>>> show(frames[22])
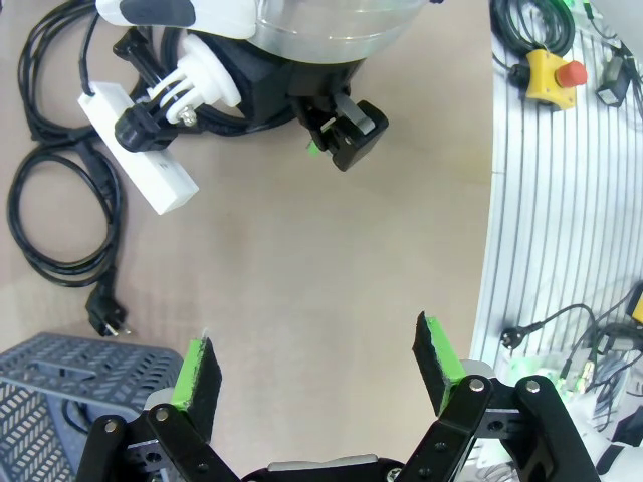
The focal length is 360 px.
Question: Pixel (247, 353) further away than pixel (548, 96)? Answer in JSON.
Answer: {"answer": false}

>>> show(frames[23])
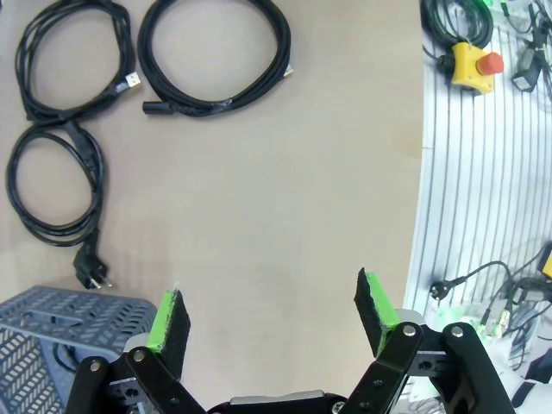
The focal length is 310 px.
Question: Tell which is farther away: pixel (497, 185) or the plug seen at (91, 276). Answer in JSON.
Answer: {"answer": "pixel (497, 185)"}

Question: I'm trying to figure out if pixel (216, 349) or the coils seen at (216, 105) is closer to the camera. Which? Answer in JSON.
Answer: {"answer": "coils seen at (216, 105)"}

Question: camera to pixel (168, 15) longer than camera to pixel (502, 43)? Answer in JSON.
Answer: {"answer": false}

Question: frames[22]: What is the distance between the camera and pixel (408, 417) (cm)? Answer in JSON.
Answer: {"answer_cm": 37.1}

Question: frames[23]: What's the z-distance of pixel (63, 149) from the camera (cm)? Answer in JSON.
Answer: {"answer_cm": 30.1}

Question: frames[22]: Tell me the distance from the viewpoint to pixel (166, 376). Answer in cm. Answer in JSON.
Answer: {"answer_cm": 28.8}

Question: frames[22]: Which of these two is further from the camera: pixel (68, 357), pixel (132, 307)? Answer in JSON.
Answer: {"answer": "pixel (132, 307)"}

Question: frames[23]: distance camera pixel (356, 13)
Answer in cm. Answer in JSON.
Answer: {"answer_cm": 30.5}

